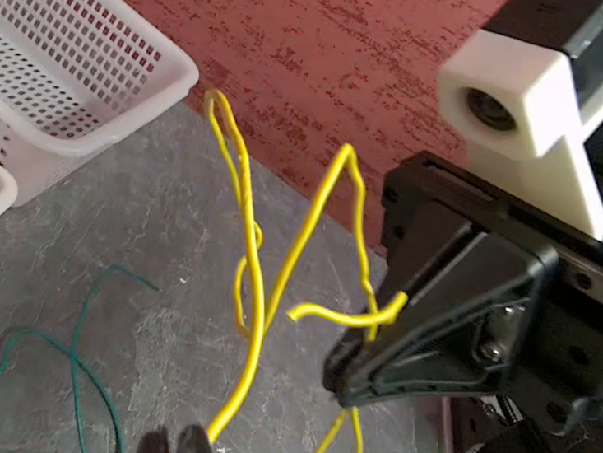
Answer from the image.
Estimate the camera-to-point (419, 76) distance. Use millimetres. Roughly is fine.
Around 731 mm.

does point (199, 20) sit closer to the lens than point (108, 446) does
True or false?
false

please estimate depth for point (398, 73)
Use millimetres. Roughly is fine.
Maybe 733 mm.

